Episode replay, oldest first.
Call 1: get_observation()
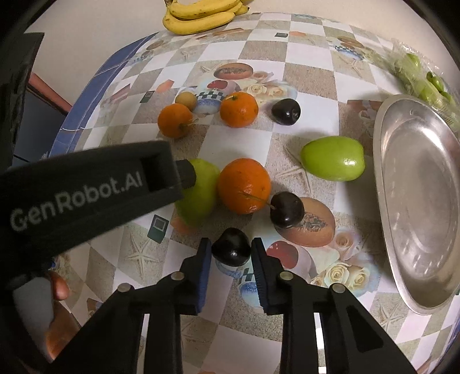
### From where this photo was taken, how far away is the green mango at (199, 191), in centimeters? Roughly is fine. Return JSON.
{"value_cm": 13}

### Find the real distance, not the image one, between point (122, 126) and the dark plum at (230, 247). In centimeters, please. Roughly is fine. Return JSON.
{"value_cm": 24}

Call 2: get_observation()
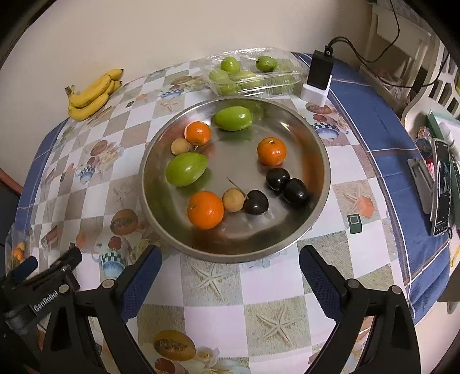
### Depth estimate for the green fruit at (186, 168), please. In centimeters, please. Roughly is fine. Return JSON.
{"value_cm": 20}

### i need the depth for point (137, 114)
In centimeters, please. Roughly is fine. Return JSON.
{"value_cm": 31}

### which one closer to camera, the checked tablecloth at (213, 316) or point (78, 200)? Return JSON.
{"value": "checked tablecloth at (213, 316)"}

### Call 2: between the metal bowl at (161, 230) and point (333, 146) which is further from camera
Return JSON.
{"value": "point (333, 146)"}

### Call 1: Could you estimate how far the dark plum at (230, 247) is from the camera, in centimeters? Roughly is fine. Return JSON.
{"value_cm": 12}

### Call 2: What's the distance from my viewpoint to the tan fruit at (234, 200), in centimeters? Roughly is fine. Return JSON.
{"value_cm": 19}

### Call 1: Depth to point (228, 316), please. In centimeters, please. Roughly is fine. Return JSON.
{"value_cm": 13}

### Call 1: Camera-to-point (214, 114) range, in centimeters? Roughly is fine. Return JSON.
{"value_cm": 18}

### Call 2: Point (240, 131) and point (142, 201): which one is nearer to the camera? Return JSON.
{"value": "point (142, 201)"}

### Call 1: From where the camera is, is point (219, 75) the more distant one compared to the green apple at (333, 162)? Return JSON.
{"value": true}

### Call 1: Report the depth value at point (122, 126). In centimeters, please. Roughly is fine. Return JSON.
{"value_cm": 22}

